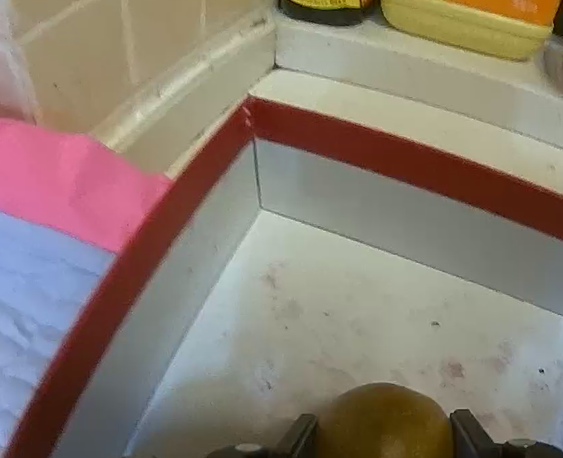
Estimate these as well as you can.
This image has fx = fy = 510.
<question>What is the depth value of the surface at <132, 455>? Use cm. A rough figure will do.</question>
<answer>17 cm</answer>
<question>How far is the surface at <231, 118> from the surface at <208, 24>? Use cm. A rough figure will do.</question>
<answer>19 cm</answer>
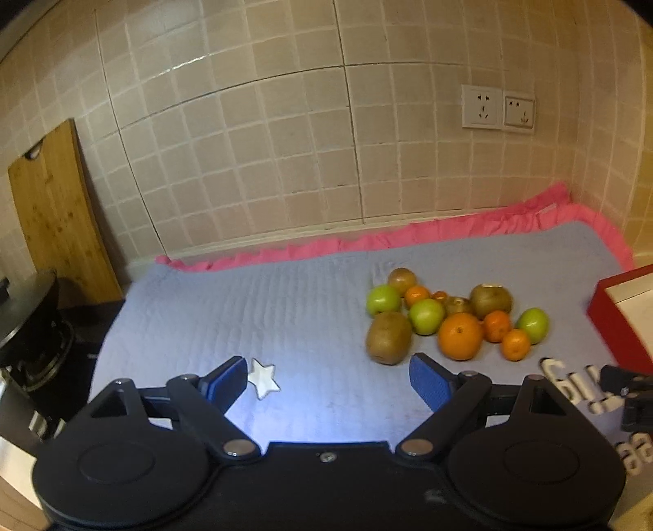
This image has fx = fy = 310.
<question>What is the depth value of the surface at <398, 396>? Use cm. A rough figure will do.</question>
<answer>32 cm</answer>
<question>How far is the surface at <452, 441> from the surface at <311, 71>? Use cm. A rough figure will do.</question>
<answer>53 cm</answer>
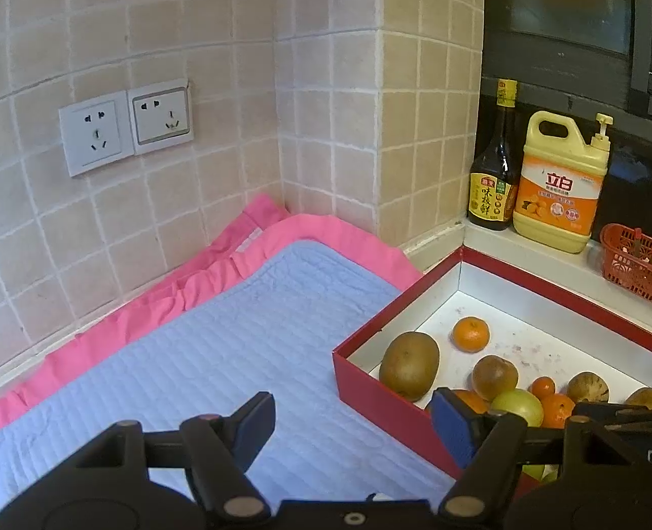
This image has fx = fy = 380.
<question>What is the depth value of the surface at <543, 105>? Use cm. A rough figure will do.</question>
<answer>52 cm</answer>
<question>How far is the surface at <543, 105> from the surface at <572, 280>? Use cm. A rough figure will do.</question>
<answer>30 cm</answer>
